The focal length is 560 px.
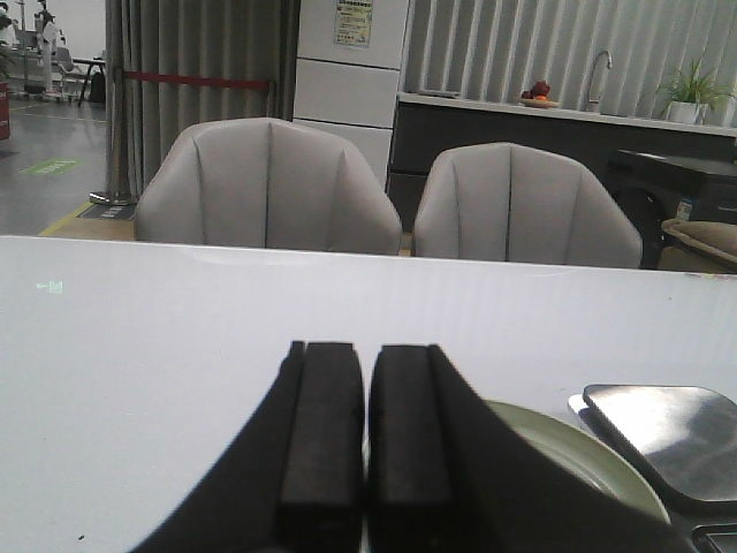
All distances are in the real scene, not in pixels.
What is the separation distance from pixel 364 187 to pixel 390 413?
40.68 inches

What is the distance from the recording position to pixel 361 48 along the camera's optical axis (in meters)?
3.071

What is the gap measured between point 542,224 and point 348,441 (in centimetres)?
121.5

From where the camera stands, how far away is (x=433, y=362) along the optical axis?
0.350 ft

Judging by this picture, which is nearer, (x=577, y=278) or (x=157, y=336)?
(x=157, y=336)

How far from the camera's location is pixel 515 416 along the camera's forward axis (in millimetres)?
455

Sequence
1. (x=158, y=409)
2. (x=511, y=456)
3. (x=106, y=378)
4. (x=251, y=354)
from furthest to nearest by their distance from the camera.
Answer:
(x=251, y=354)
(x=106, y=378)
(x=158, y=409)
(x=511, y=456)

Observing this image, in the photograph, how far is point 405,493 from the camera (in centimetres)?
7.7

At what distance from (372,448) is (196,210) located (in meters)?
1.022

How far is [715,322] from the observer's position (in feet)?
2.571

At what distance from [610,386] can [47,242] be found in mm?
728

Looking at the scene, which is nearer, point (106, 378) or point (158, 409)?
point (158, 409)

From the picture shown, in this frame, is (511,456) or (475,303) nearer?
(511,456)

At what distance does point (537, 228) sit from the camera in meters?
1.236

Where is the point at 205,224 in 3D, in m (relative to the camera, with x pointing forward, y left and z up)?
(1.076, 0.312, 0.051)

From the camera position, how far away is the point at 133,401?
0.460 m

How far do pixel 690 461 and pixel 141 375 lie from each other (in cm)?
43.8

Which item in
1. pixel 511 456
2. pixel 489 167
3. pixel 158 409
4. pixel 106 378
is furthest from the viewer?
pixel 489 167

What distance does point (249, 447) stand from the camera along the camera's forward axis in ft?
0.263

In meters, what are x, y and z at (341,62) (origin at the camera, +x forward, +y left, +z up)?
(3.090, 0.153, 1.026)

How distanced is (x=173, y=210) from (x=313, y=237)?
27.4 centimetres

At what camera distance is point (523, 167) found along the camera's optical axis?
4.117ft

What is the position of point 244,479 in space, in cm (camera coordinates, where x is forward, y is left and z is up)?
(7.3, 1.6, -3.0)
